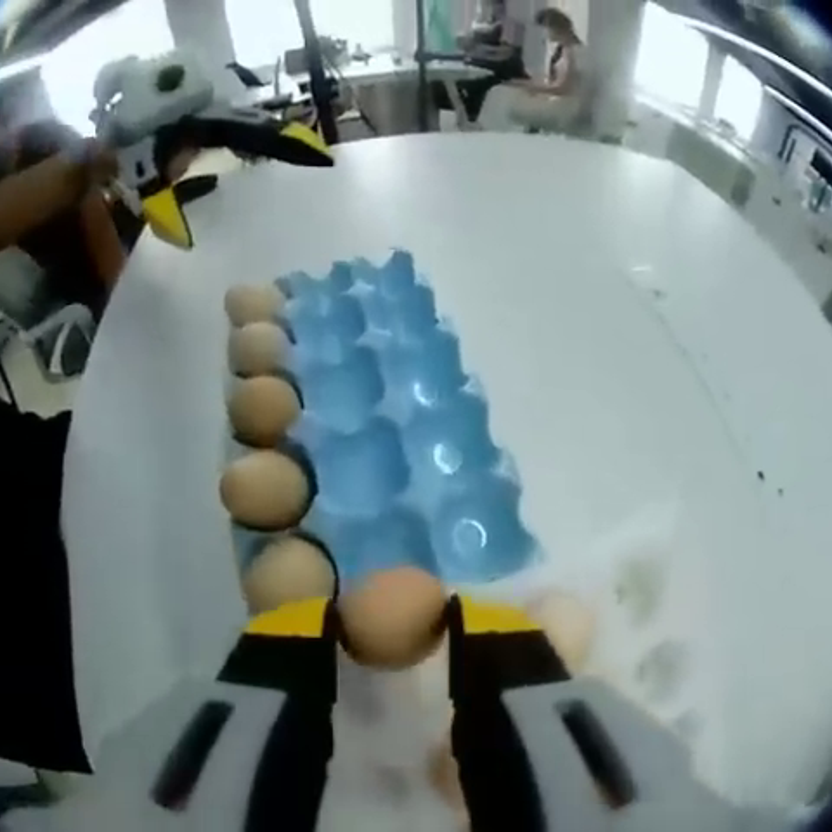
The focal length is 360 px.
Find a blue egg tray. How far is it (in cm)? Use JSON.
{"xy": [416, 489], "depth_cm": 16.9}
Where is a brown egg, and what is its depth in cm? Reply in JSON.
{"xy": [394, 628], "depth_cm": 9.5}
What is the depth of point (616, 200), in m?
0.374
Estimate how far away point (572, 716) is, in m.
0.048
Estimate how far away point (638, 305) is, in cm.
26.6
